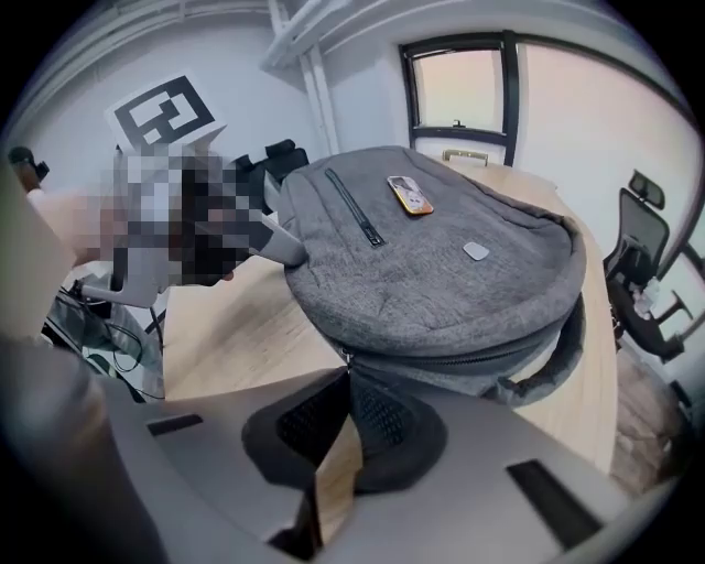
Query: Work out how far the surface at [235, 301] is from the surface at [239, 357]. I need it in inches. Roughly is fine. Format: JSON
Result: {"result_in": 3}
Query: What's the distance from my viewpoint to the surface at [293, 348], in inches? Roughly is fine. Format: JSON
Result: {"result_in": 5}
Query: I'm trying to figure out if the surface at [239, 357] or the surface at [312, 148] is closer to the camera. Which? Format: JSON
Result: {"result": "surface at [239, 357]"}
Query: Out of the surface at [320, 140] and the surface at [347, 224], which is closer in? Format: JSON
Result: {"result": "surface at [347, 224]"}
Query: the depth at the surface at [256, 308], in inches? Roughly is fine. Format: JSON
Result: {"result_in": 7}
